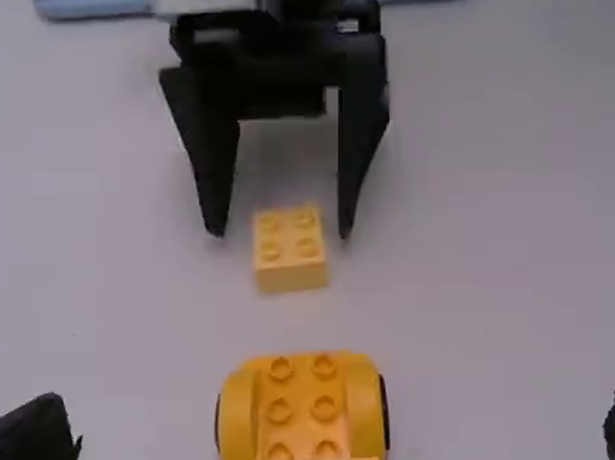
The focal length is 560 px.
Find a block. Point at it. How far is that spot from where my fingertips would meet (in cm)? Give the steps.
Where the fingertips would meet: pixel (341, 423), depth ≈ 9.5 cm
Block: pixel (290, 252), depth ≈ 24.8 cm
Ahead = object depth - fingertip depth = 24.8 - 9.5 = 15.3 cm
Right of the fingertips ≈ -2.2 cm
Down from the fingertips ≈ -2.1 cm
Distance = sqrt(ahead^2 + right^2 + down^2) = sqrt(15.3^2 + (-2.2)^2 + (-2.1)^2) = 15.6 cm
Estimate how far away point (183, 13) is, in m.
0.198
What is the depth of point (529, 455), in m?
0.200
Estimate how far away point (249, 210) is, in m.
0.294
